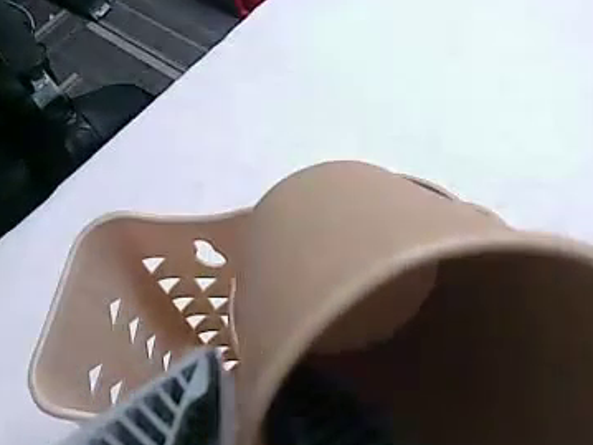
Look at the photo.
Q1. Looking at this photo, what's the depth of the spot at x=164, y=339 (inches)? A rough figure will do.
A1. About 12 in.

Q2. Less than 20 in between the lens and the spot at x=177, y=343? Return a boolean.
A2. True

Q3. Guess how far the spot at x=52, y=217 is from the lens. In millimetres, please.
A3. About 489 mm.

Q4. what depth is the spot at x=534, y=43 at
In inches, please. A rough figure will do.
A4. About 18 in.

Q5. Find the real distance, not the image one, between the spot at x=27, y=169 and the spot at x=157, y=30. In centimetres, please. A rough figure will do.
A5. About 105 cm.

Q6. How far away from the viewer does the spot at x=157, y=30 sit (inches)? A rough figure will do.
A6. About 70 in.

